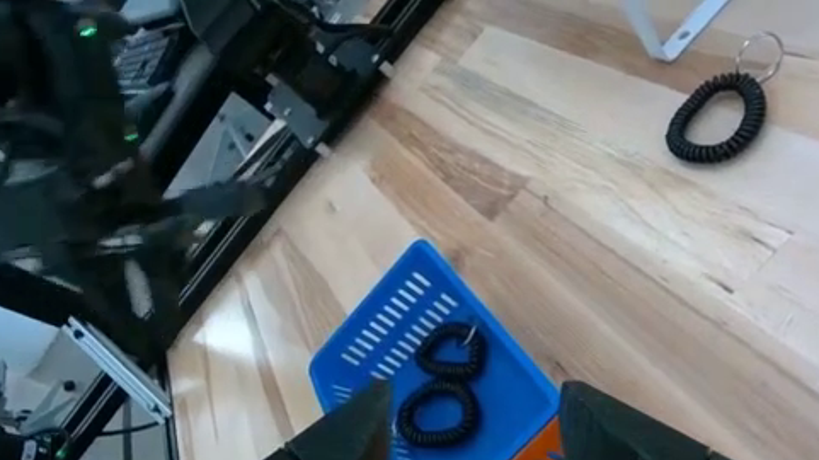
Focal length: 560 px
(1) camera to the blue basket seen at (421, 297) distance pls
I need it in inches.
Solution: 14.1
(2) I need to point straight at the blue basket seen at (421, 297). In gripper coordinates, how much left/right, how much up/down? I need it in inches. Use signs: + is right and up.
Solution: -0.6, -2.5
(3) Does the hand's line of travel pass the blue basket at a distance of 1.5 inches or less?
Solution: no
